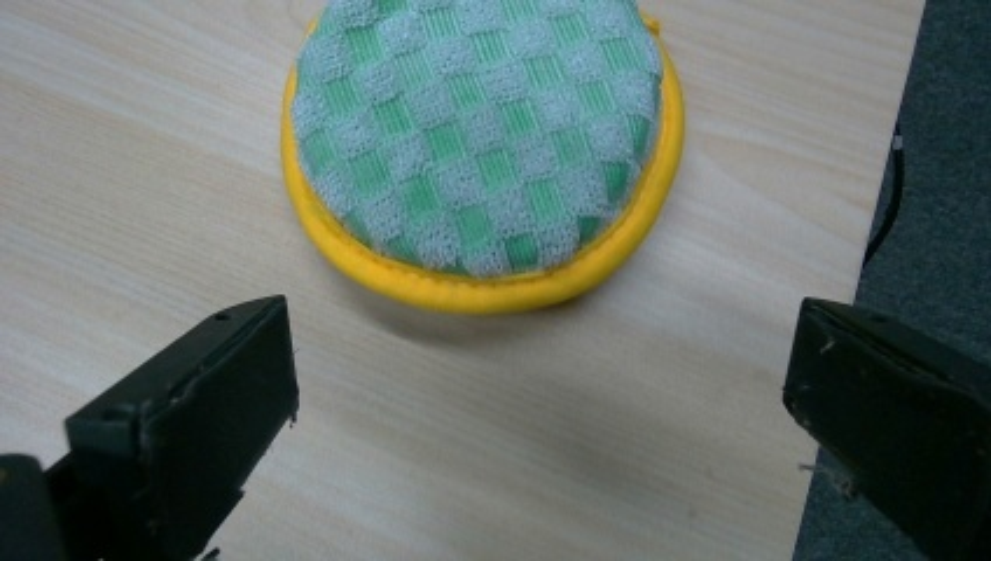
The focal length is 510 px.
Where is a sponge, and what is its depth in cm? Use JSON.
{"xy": [482, 122], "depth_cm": 13.2}
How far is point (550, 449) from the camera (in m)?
0.141
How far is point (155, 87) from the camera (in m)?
0.172
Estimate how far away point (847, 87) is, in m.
0.169
